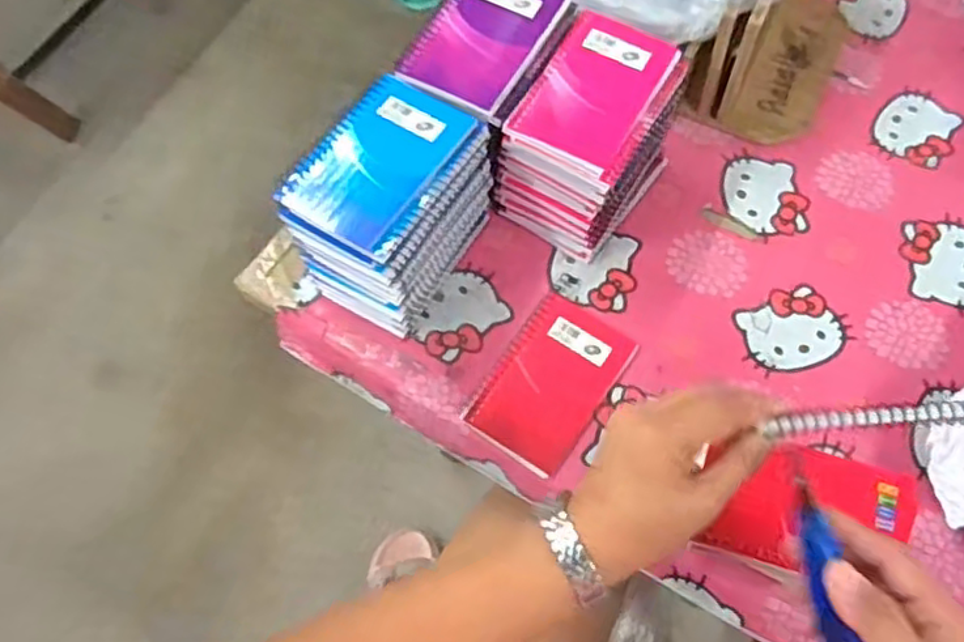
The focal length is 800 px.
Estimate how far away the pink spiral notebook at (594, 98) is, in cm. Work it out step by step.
Opposite edges: (646, 33), (557, 166)
True span ≈ 12.1 cm
Apparent span = √((646 − 557)² + (166 − 33)²) = 160 px
Distance from the camera = focal length × true span / apparent span = 800 × 12.1 / 160 = 60.5 cm
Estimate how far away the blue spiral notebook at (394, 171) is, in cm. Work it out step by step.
Opposite edges: (440, 97), (322, 237)
True span ≈ 13.0 cm
Apparent span = √((440 − 322)² + (237 − 97)²) = 183 px
Distance from the camera = focal length × true span / apparent span = 800 × 13.0 / 183 = 56.8 cm
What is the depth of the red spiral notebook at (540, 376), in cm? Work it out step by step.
Opposite edges: (598, 316), (505, 452)
True span ≈ 13.0 cm
Apparent span = √((598 − 505)² + (452 − 316)²) = 165 px
Distance from the camera = focal length × true span / apparent span = 800 × 13.0 / 165 = 63.0 cm
